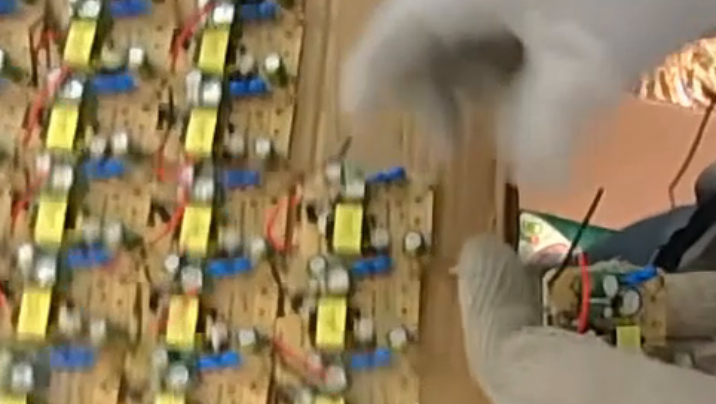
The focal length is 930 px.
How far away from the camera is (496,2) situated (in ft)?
0.919

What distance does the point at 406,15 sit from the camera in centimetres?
28.7

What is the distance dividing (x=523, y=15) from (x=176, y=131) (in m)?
0.148

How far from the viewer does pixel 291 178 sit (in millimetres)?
364

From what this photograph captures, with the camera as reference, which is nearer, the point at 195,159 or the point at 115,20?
the point at 195,159

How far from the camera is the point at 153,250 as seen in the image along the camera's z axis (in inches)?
14.08

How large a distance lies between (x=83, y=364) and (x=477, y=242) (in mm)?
150

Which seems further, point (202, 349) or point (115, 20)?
point (115, 20)

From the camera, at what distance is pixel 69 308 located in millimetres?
350

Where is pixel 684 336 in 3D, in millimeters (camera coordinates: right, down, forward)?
(111, 46, 305)

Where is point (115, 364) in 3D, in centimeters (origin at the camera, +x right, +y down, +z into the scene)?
(-8.7, 5.9, 34.5)

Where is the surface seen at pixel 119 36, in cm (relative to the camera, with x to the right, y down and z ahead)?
(-9.4, -6.6, 38.8)

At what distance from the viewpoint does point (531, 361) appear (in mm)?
244

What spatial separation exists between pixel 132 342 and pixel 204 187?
61 mm

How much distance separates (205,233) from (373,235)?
61mm

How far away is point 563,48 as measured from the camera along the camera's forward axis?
10.85 inches

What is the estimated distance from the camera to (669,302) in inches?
11.89

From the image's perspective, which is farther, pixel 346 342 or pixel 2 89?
pixel 2 89

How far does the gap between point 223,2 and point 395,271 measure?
126 millimetres

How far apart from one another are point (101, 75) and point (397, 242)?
5.26 inches

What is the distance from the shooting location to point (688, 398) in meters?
0.253
